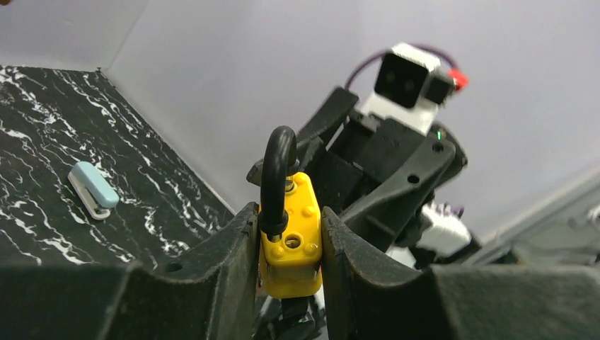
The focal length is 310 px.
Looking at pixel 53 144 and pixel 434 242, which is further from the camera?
pixel 53 144

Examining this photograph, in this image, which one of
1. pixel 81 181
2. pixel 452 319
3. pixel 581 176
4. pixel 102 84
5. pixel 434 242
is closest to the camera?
pixel 452 319

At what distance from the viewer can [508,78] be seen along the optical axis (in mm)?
624

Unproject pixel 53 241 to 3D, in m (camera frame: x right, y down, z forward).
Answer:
(-0.358, 0.102, 0.449)

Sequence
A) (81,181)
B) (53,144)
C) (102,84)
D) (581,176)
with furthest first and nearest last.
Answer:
(102,84), (581,176), (53,144), (81,181)

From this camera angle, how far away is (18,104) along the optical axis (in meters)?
0.566

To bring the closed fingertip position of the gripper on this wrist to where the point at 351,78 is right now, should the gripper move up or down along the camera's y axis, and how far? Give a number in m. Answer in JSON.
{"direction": "up", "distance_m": 0.233}

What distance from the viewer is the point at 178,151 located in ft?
2.749

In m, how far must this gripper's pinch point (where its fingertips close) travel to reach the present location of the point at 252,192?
0.713

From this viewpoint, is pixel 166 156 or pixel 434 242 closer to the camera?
pixel 434 242

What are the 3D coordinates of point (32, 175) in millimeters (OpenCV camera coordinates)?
(-429, 4, 494)

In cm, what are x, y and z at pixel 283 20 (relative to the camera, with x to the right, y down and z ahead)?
(-2.6, -35.4, 70.9)

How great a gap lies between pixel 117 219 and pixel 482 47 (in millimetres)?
789

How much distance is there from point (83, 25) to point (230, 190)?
52.0cm

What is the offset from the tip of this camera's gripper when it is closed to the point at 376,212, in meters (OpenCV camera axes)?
(0.056, 0.008, 0.051)

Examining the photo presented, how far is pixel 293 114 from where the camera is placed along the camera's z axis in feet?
2.516

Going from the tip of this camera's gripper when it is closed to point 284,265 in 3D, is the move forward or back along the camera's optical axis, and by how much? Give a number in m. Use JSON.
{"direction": "back", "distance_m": 0.034}

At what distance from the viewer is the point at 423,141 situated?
222 millimetres

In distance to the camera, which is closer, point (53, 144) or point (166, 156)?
point (53, 144)

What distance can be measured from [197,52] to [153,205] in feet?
1.339

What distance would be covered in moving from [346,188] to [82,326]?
224 mm

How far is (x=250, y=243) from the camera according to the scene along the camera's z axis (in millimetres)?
93

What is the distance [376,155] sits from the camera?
0.798 ft

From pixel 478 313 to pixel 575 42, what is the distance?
0.802 meters

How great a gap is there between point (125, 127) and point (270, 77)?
37.6cm

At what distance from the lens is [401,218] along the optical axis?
0.716 feet

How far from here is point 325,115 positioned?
242 mm
